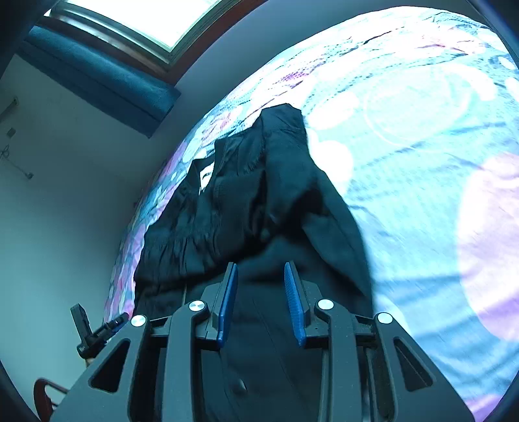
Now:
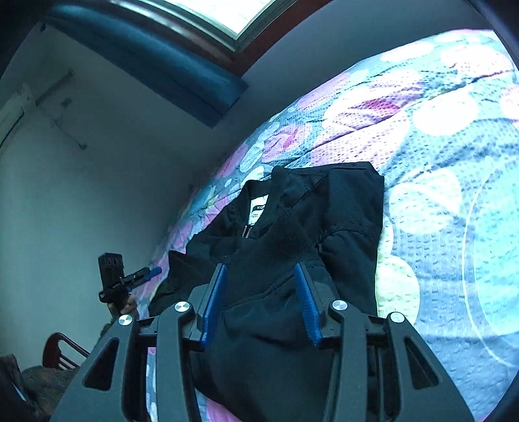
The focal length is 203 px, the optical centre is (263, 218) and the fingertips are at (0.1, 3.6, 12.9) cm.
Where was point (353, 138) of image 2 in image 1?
[276, 101]
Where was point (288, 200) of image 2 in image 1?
[232, 152]
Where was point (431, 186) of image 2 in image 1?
[335, 103]
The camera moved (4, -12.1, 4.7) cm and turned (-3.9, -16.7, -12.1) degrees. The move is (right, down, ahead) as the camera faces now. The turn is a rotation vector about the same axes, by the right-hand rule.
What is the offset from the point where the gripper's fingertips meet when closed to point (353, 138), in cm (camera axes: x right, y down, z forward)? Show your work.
Match in image 1: (276, 101)
Lens distortion: too large to triangulate
Estimated depth ≈ 27.5 cm
Right of the camera ≈ 14.0 cm
Down from the camera ≈ -12.3 cm
Offset = (right, down, depth) − fingertips = (14.0, -12.3, 27.5) − (0.1, 3.6, 12.9) = (13.9, -15.9, 14.6) cm
Would closing now pinch that exact spot? no
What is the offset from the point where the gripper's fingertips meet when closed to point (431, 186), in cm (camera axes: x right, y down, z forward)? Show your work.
Match in image 1: (335, 103)
Lens distortion: too large to triangulate
Estimated depth ≈ 14.7 cm
Right of the camera ≈ 16.7 cm
Down from the camera ≈ -3.1 cm
Offset = (right, down, depth) − fingertips = (16.7, -3.1, 14.7) − (0.1, 3.6, 12.9) = (16.6, -6.7, 1.8) cm
Would closing now pinch that exact spot? no
